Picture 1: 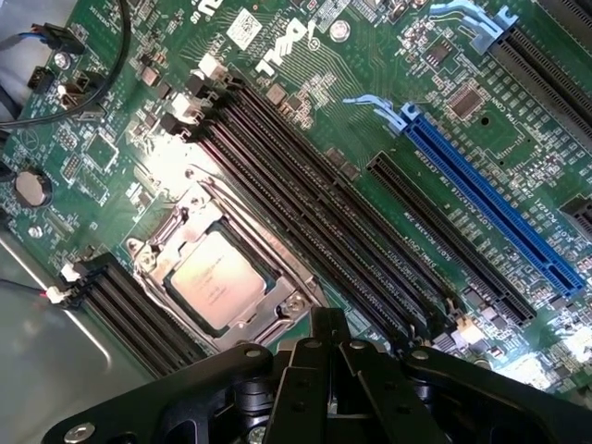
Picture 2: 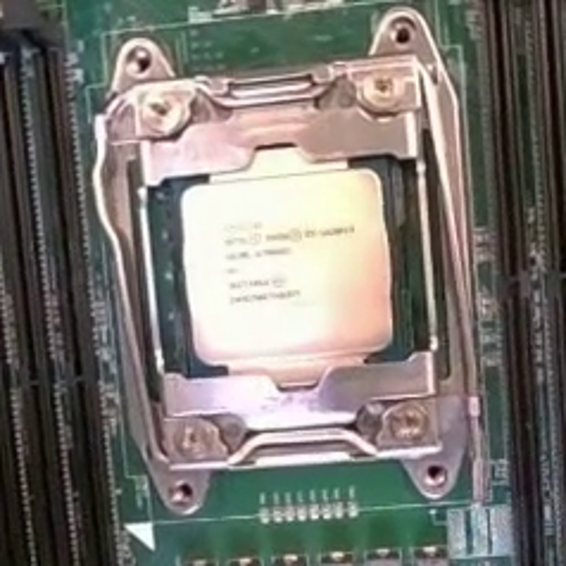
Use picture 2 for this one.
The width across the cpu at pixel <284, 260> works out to 4.4 cm.
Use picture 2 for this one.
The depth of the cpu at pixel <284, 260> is 19.5 cm.
